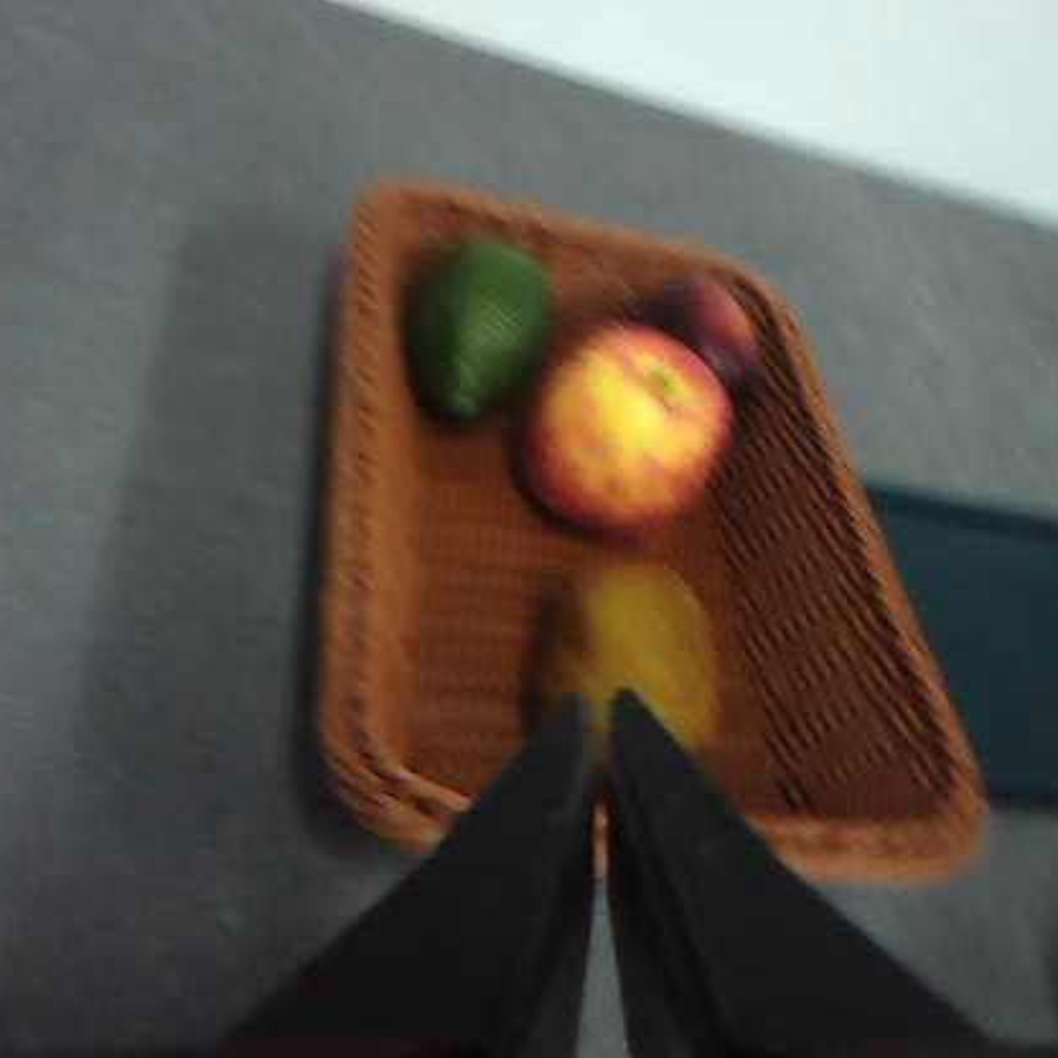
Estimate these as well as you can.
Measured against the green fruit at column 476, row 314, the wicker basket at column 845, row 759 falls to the right in the image.
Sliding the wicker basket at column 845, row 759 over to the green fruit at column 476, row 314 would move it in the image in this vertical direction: up.
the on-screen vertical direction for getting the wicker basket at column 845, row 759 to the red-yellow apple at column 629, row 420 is up
